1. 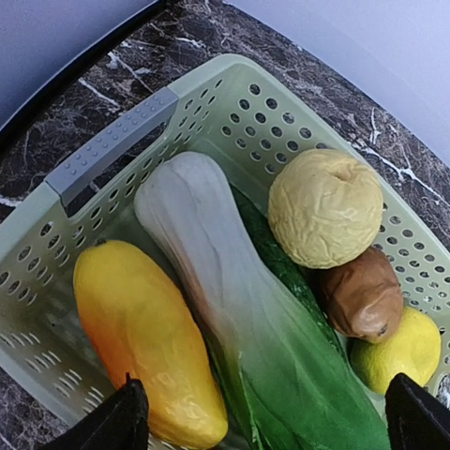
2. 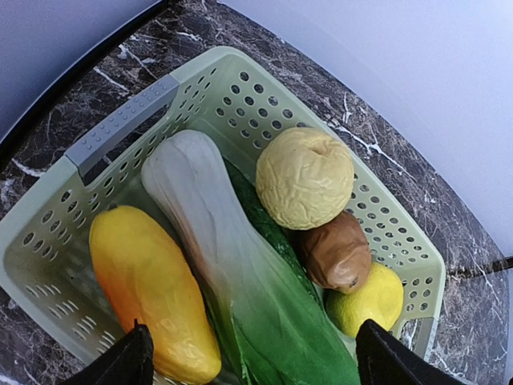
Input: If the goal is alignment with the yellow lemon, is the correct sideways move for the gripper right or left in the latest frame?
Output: right
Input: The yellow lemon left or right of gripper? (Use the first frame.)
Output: right
